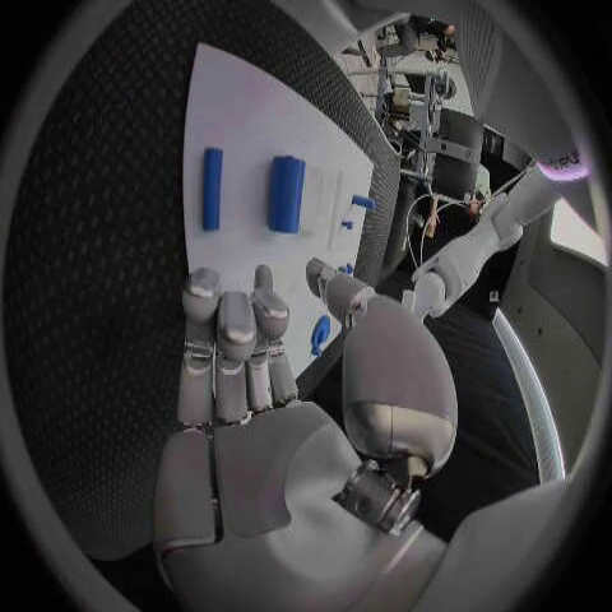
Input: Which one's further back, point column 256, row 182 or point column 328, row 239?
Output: Point column 328, row 239
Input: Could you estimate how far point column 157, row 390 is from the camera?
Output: 13.0 centimetres
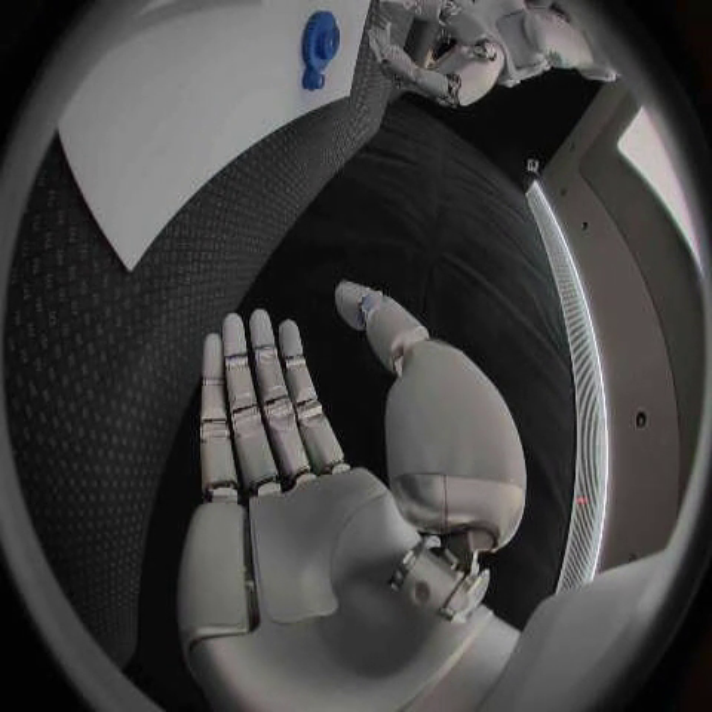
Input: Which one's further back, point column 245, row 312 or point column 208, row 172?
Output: Point column 245, row 312
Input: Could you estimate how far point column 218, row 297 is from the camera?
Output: 19.7 centimetres
